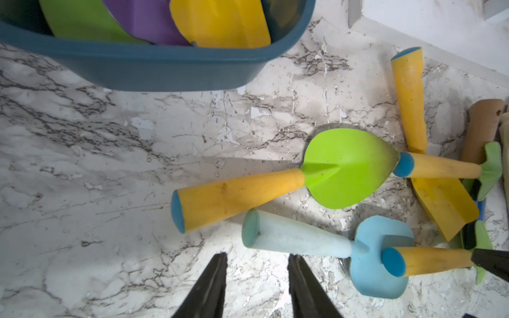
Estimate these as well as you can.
- What's the left-right separation from the fingertips to the yellow handle at x=214, y=201 (cm)?
- My estimate is 2.6 cm left.
- How far is it from the fingertips to the yellow shovel at x=448, y=203 (cm)?
- Something like 25.0 cm.
- Can you tell how far the yellow handle at x=214, y=201 is from the camera (cm)?
- 10.9 cm or so.
- What's the vertical misalignment between the gripper heading and the yellow handle at x=214, y=201, seen in the wrist cam (cm)?
- That's 1.8 cm up, gripper frame.
